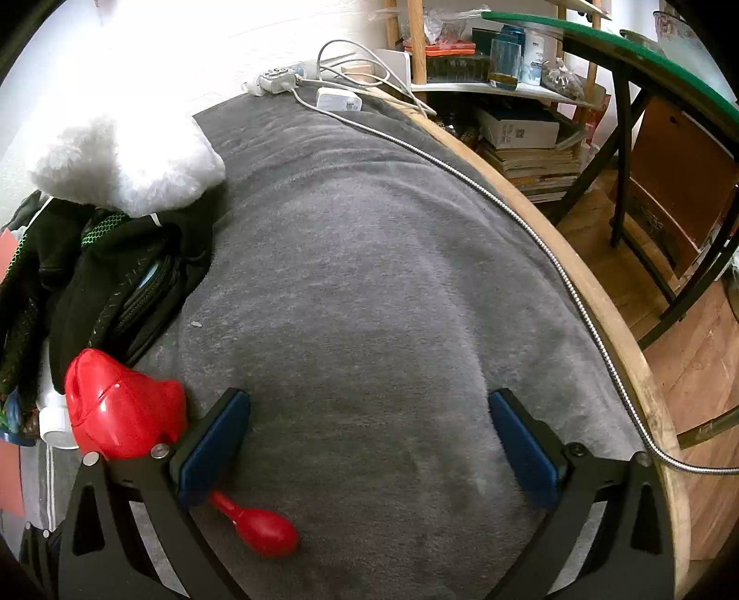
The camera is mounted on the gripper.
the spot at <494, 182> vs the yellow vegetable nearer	Not in the image.
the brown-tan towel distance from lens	Brown-tan towel not found.
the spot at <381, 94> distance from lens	35.3 cm.
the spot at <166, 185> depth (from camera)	9.7 cm.
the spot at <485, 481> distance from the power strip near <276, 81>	45.3 cm.
